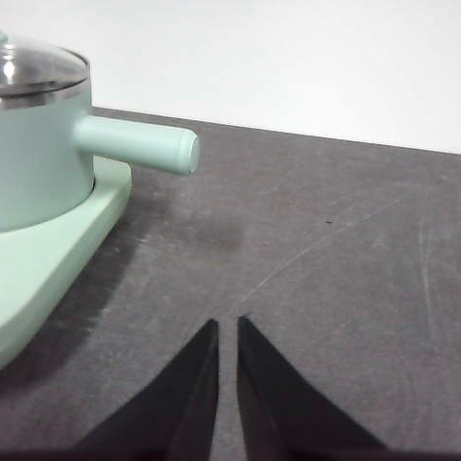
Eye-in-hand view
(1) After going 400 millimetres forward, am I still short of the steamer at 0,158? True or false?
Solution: False
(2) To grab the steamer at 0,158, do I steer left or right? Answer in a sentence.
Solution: Aligning the TCP with the steamer at 0,158 requires a shift to the left.
